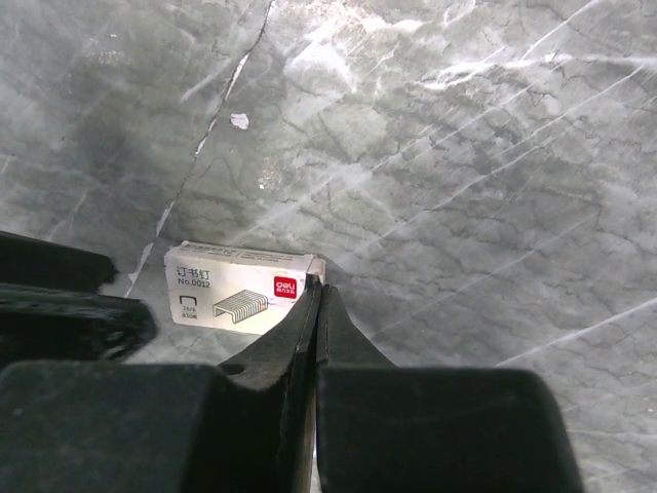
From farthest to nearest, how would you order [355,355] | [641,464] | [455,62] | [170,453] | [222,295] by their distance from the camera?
[641,464] > [222,295] > [455,62] > [355,355] > [170,453]

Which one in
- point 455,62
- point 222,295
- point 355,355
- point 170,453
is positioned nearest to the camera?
point 170,453

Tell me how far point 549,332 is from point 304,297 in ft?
0.335

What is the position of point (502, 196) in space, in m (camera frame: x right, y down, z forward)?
(0.060, -0.017, 0.144)

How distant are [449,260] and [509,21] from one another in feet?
0.270

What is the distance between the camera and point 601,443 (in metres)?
0.175

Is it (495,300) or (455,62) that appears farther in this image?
(495,300)

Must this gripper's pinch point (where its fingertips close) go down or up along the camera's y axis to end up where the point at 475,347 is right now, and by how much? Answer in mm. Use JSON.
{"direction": "down", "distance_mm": 24}

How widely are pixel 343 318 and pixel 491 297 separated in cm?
7.7

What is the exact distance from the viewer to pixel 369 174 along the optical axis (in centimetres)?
14.7

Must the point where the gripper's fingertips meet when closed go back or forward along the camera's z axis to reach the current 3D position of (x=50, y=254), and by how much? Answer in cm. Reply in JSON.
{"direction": "back", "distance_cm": 1.8}

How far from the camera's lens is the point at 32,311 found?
100mm

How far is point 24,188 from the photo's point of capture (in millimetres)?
167

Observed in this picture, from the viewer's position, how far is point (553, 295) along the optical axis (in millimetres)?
154

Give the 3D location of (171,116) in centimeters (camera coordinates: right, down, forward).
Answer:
(-6.1, -4.8, 14.9)

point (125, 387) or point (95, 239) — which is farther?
point (95, 239)

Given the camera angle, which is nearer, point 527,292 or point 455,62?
point 455,62

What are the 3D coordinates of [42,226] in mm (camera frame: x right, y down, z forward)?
(-126, -8, 173)

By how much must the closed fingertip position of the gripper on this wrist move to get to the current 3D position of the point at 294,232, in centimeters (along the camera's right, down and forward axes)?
(-1.1, -2.3, 1.0)

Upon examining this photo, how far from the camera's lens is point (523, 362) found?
166mm

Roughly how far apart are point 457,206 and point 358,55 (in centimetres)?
6.3

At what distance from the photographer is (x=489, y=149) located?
13.9cm

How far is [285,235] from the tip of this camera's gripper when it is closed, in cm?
2.8

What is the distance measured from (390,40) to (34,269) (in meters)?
0.137

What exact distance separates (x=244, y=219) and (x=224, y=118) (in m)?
0.038

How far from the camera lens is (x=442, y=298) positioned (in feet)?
0.527

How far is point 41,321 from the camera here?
102 millimetres
